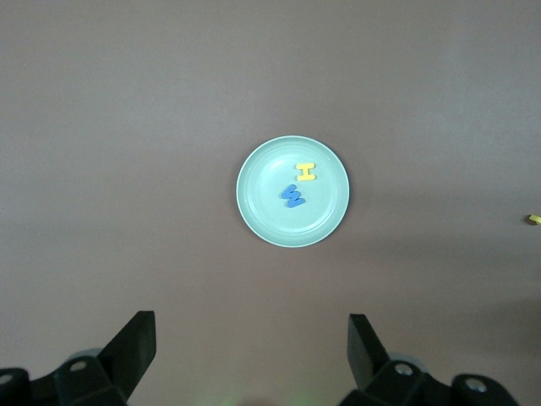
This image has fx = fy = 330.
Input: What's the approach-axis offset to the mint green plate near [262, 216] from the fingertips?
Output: 44.7 centimetres or so.
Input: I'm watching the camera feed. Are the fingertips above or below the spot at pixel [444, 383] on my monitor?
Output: The fingertips appear above the spot at pixel [444, 383] in the photo.
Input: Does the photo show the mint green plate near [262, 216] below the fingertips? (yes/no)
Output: No.
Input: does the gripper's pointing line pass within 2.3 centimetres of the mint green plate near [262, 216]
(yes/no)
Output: yes
